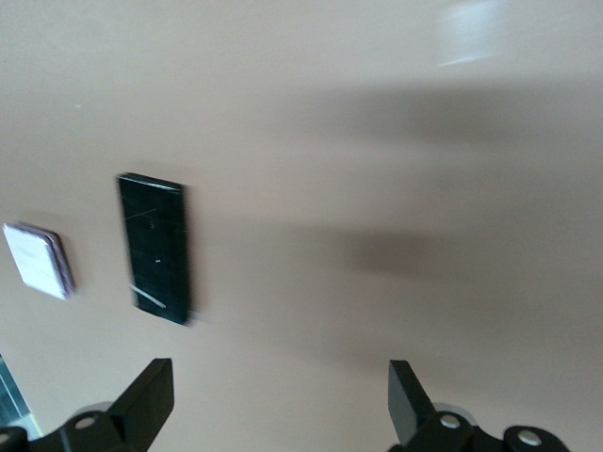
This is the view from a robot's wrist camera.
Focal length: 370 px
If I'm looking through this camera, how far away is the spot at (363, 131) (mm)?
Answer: Around 248 mm.
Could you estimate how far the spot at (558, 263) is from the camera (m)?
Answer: Its depth is about 0.239 m.
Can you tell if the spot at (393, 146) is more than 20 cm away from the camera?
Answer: Yes
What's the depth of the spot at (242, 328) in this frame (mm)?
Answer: Roughly 374 mm.
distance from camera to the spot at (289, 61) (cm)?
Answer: It's about 24.6 cm away.
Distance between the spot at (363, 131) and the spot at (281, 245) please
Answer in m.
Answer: Looks like 0.119 m.
